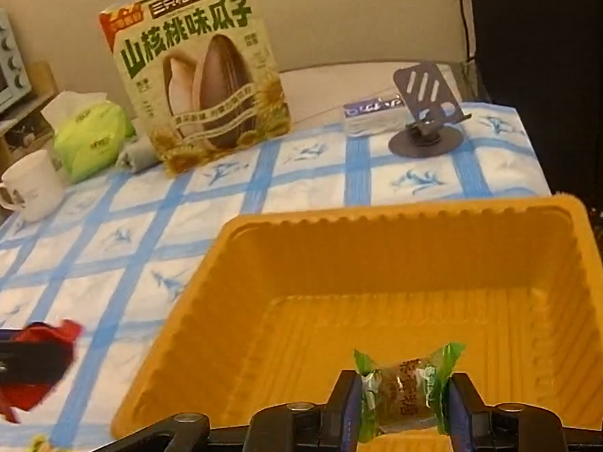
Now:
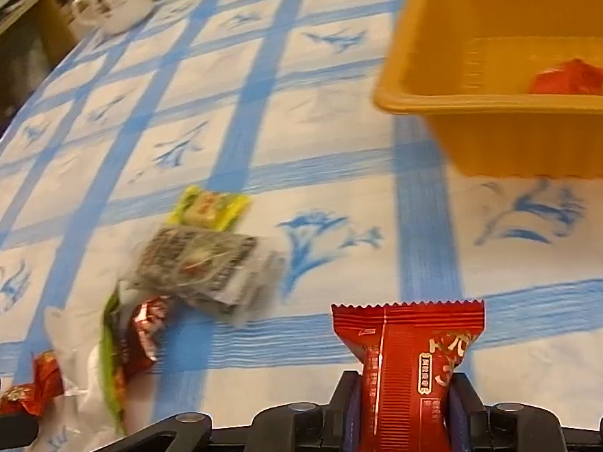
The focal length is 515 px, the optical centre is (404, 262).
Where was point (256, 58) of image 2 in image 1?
[113, 295]
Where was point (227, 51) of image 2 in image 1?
[97, 278]
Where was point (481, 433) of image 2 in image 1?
on the gripper
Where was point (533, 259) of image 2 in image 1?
out of view
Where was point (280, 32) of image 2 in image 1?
[138, 264]
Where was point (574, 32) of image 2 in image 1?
[367, 289]
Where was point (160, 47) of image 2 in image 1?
[55, 256]
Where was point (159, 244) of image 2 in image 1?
out of view
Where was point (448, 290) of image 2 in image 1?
out of view
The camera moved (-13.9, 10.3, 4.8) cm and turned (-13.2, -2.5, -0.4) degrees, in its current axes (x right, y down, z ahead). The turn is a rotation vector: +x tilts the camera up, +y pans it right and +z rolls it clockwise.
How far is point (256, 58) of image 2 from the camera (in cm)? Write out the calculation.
In image 1: (113, 295)
Lens distortion: too large to triangulate
Depth ≈ 40.9 cm
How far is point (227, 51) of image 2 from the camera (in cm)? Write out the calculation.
In image 1: (97, 278)
Lens distortion: too large to triangulate
Depth ≈ 43.4 cm
